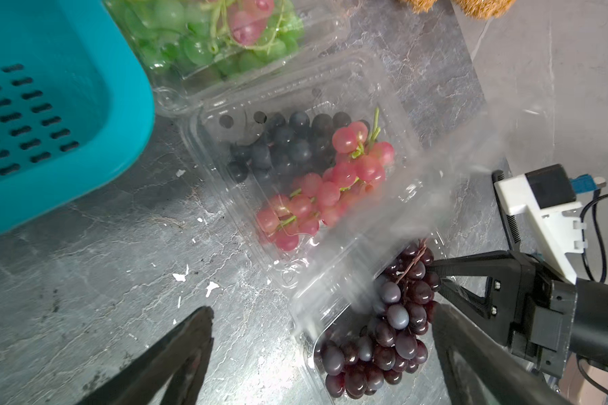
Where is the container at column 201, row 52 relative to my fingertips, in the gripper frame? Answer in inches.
3.3 in to the left, 3.9 in up, 4.6 in forward
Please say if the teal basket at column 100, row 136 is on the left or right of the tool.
left
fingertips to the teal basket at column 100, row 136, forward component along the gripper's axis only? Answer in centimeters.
1.9 cm
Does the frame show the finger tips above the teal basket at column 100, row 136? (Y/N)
N
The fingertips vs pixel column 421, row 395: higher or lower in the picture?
higher
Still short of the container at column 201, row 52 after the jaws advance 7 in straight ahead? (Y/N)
N
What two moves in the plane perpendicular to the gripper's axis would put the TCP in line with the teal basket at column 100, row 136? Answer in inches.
3.1 in to the left, 2.7 in up
